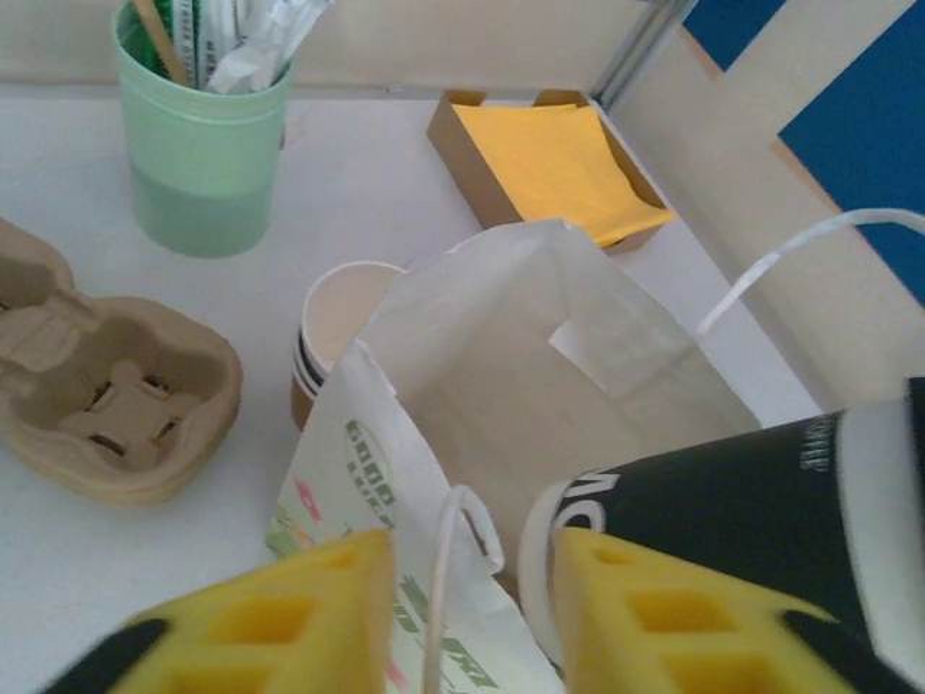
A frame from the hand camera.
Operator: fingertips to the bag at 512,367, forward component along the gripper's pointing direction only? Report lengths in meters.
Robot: approx. 0.183 meters
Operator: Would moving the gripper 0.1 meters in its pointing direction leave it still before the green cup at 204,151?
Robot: yes
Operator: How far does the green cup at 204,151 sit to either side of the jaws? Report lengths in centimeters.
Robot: 17.2 centimeters left
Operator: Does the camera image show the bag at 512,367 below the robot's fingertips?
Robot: no
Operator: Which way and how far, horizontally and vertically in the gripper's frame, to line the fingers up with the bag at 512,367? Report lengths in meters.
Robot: 0.022 meters right and 0.061 meters down
